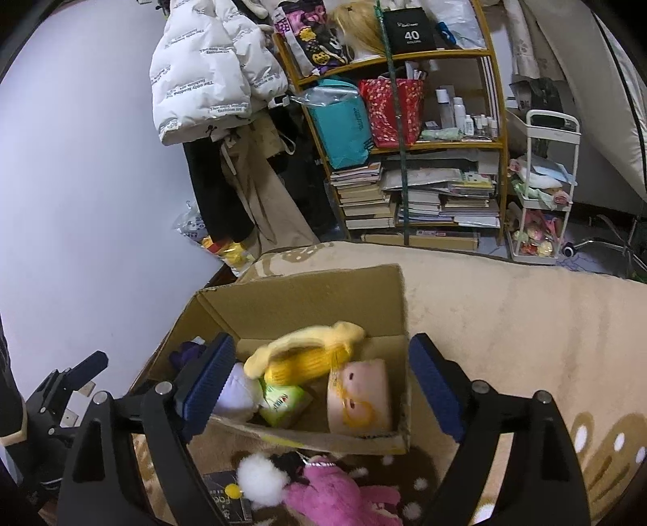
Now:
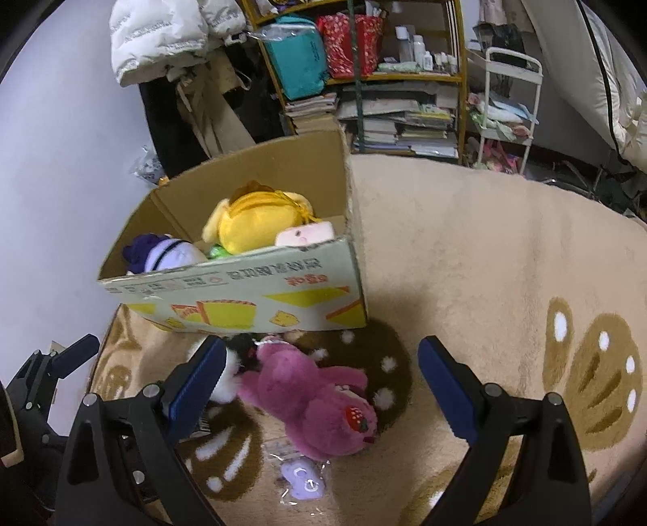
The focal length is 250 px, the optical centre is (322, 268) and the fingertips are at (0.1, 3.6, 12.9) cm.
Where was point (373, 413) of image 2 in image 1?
[401, 524]
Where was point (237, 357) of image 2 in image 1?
[286, 476]
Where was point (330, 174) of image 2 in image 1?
[386, 305]
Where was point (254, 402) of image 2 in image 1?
[299, 509]
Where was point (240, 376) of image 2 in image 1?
[287, 489]
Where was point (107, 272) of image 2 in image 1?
[156, 375]
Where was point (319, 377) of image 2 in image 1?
[359, 499]
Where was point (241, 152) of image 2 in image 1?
[294, 272]
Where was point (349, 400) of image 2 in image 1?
[382, 520]
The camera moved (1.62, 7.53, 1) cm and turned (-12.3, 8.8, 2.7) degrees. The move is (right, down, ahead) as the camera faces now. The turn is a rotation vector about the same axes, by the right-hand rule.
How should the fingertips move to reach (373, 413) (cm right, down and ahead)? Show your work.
In image 1: (401, 524)
Lens distortion: too large to triangulate
Depth ~ 14.6 cm
Right of the camera ~ 3.5 cm
Down from the camera ~ 9.8 cm
From the fingertips = (right, down, depth) - fingertips = (3.5, 9.8, 14.6) - (0.1, 3.6, 12.9) = (3.4, 6.2, 1.7) cm
Between the fingers? no
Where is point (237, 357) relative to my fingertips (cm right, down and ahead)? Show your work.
In image 1: (286, 476)
Lens distortion: too large to triangulate
Depth ~ 17.6 cm
Right of the camera ~ -6.6 cm
Down from the camera ~ 6.9 cm
From the fingertips = (right, down, depth) - fingertips = (-6.6, 6.9, 17.6) - (0.1, 3.6, 12.9) = (-6.7, 3.3, 4.7) cm
Between the fingers? no
